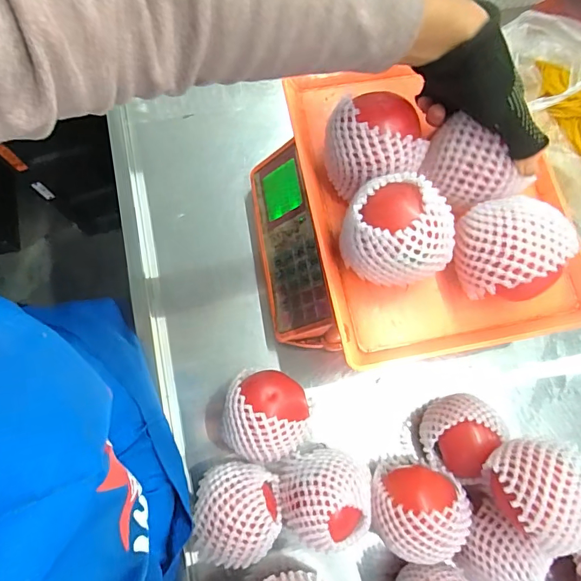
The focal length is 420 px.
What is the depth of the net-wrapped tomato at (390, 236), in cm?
34.0
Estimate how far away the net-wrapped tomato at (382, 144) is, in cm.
36.4
